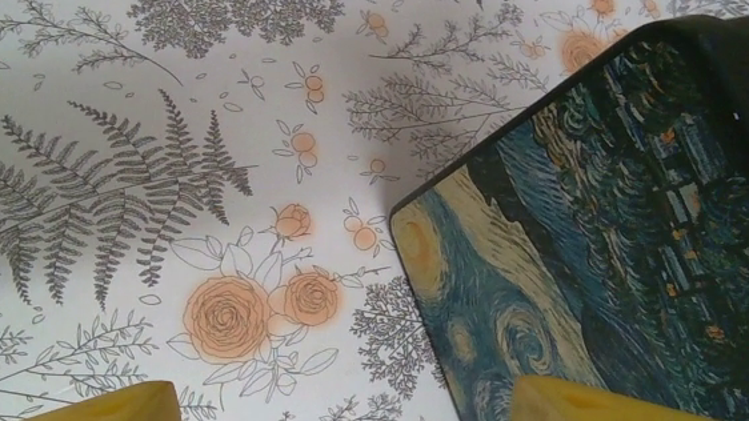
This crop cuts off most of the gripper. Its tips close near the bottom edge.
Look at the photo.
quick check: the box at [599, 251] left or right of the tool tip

Right.

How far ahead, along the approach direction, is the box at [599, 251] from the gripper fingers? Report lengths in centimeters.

6.5 cm.

